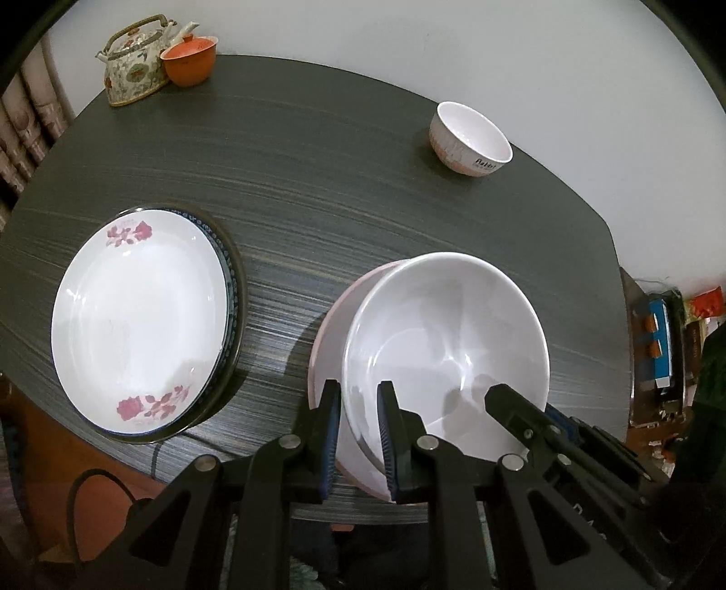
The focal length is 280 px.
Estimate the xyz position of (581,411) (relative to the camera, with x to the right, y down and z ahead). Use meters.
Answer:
(0.333, 0.152, 0.294)

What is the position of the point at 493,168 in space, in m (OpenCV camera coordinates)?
(0.165, -0.172, 0.279)

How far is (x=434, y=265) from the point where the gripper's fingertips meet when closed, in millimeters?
69

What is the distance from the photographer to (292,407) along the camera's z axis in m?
0.202

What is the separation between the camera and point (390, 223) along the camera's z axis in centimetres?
26.8

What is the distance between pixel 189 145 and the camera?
0.230 metres

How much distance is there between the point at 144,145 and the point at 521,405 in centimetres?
42.5

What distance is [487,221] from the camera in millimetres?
313

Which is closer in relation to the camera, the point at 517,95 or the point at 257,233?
the point at 257,233

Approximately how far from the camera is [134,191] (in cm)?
20.0

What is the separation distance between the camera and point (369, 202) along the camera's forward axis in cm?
26.8

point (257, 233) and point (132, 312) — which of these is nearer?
point (132, 312)

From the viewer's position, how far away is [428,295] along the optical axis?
0.150m

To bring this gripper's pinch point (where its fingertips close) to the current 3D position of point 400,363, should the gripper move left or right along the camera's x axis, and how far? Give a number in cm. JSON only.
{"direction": "right", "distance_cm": 2.5}

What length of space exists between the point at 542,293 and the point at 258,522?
1.265 feet

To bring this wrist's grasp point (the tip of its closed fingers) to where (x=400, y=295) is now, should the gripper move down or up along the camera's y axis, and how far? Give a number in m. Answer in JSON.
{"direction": "up", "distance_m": 0.042}

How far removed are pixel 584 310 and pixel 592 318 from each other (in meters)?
0.031

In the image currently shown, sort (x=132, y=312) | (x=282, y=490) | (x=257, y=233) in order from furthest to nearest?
1. (x=257, y=233)
2. (x=132, y=312)
3. (x=282, y=490)

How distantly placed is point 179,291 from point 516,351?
0.788 ft

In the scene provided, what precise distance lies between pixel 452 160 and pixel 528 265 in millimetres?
168

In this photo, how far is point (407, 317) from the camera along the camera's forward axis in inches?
6.14

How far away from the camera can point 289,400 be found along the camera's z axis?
0.664 ft

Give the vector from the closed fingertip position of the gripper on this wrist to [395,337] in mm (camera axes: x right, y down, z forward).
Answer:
(22, -19, 28)

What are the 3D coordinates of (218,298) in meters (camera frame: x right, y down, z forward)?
(-0.098, -0.008, 0.179)

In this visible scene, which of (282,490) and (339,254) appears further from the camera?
(339,254)

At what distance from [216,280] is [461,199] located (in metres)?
0.288

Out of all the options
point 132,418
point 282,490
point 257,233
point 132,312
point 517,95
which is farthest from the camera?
point 517,95
